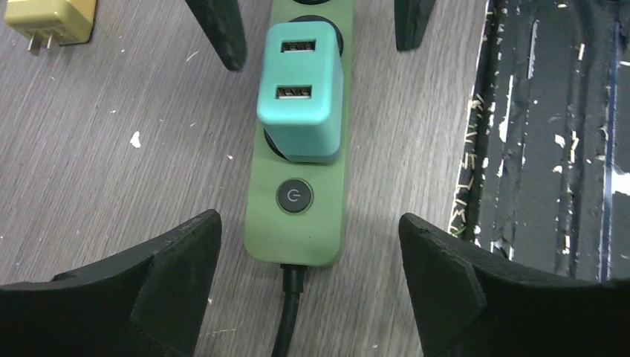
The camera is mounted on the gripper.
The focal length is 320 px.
Does the gripper's current heading miss the round black button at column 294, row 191 by a distance exceeding 2.9 centimeters?
No
which is farther from the gripper fingertips, the yellow plug at column 51, row 21 or the teal USB charger plug at column 300, row 94?
The yellow plug
